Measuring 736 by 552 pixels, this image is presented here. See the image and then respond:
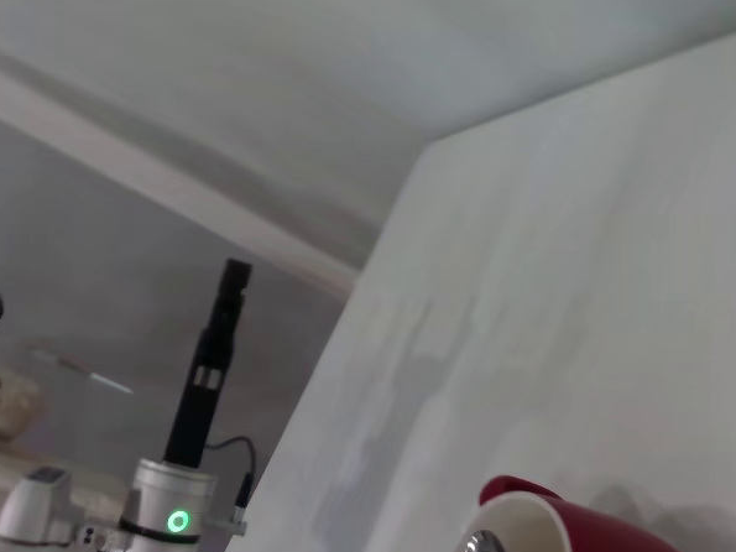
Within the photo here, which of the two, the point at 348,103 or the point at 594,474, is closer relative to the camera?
the point at 594,474

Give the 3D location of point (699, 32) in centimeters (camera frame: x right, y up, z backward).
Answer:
(22.3, 16.3, -50.4)

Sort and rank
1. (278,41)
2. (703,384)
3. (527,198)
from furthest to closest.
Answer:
1. (278,41)
2. (527,198)
3. (703,384)

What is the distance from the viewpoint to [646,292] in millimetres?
420

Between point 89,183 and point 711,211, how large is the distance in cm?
137.3

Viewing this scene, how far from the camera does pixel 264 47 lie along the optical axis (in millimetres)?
849

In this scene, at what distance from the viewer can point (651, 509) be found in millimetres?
350

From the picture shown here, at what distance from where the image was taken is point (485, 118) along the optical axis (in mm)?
760

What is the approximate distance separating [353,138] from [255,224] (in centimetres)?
69.5

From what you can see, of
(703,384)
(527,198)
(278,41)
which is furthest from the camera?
(278,41)

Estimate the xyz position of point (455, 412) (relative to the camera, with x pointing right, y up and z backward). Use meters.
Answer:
(0.062, -0.097, -0.530)

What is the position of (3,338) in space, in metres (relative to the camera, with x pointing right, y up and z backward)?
(-0.748, -0.128, -1.564)

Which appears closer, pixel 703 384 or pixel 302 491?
pixel 703 384

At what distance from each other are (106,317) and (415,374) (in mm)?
1161

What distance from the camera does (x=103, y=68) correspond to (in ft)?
3.86

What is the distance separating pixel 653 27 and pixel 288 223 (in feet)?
3.63

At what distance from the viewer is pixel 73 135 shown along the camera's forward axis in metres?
1.52

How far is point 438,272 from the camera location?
65.6cm

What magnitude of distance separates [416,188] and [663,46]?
1.038ft

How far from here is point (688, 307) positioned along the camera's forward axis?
389 millimetres

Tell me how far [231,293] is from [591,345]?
0.25 meters

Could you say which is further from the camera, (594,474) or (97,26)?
(97,26)

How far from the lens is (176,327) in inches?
64.81
